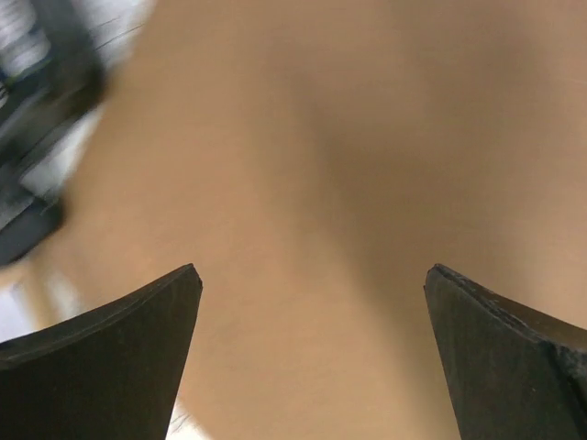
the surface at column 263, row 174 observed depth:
26.8 centimetres
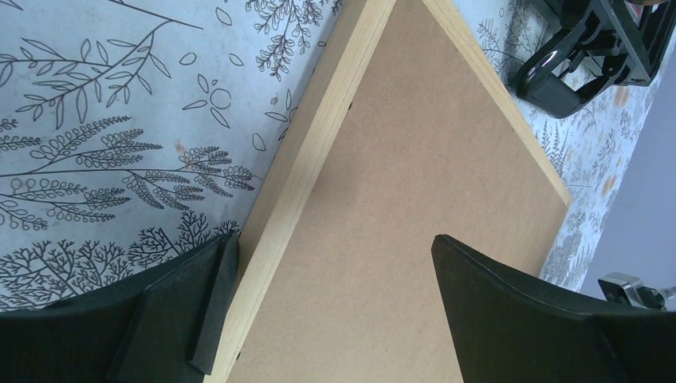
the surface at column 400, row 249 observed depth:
22.2 centimetres
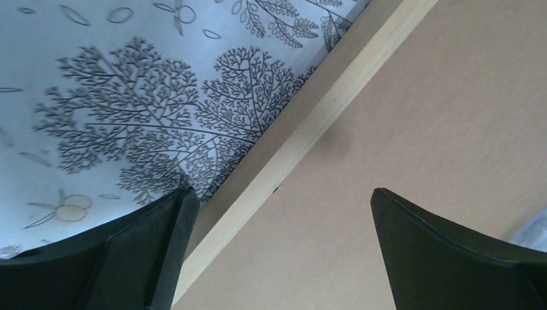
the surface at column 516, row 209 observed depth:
34.1 centimetres
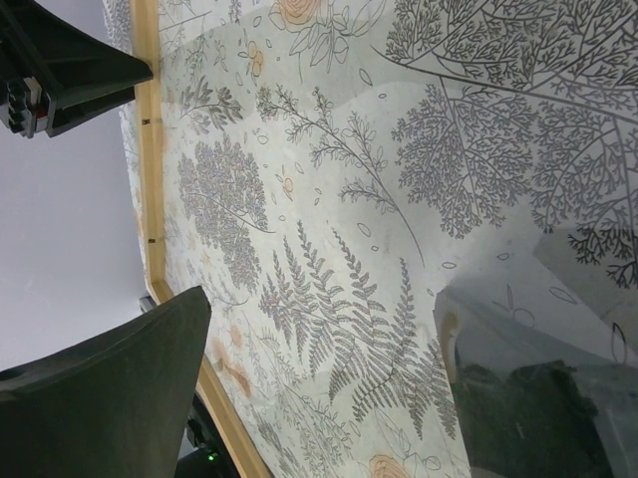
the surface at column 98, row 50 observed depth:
31.3 centimetres
